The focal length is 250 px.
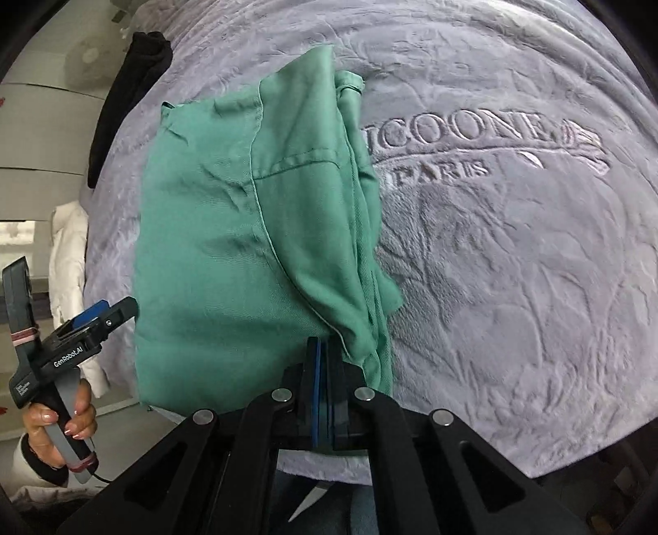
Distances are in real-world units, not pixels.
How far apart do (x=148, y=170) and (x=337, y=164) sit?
24.0 centimetres

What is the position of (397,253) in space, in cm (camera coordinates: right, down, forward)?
(4.0, -0.8, 14.4)

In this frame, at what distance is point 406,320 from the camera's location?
0.138 metres

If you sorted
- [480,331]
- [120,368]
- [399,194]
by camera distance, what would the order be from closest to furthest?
[480,331] < [399,194] < [120,368]

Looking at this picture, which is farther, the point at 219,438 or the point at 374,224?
the point at 374,224

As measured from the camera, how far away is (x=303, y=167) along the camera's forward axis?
0.137 metres

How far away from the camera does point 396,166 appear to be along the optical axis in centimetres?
15.0

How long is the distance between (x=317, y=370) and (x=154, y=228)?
8.57 inches

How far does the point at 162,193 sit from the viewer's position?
0.674 ft

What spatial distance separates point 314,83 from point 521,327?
0.196 m

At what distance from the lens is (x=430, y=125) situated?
0.143 meters

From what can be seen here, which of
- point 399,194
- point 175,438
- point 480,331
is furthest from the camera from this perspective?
point 399,194

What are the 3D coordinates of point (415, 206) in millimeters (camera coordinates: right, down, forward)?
(51, -36, 141)

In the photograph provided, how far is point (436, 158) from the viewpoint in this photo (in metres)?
0.139

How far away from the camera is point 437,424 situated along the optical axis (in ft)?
0.196

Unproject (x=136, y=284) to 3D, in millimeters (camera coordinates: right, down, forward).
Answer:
(-196, 14, 205)

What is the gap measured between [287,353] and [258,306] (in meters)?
0.032

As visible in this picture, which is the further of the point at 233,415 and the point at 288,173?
the point at 288,173

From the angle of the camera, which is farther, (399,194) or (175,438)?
(399,194)

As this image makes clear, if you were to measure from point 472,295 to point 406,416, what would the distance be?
0.082 m

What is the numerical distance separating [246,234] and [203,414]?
11.7cm

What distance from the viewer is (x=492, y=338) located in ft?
0.372

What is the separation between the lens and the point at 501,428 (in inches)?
4.04
